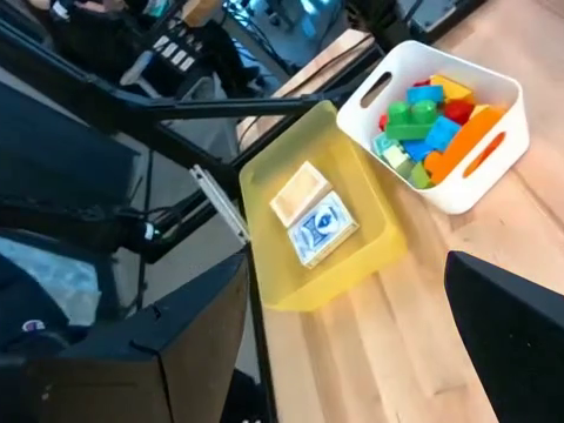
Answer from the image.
Q: Would swinging the camera left bring the white tub at x=479, y=154 closer to the middle of the image?
A: no
Q: Panning which way, left or right, would bring the yellow tray at x=374, y=252 through the centre of the view before it exits?
A: right
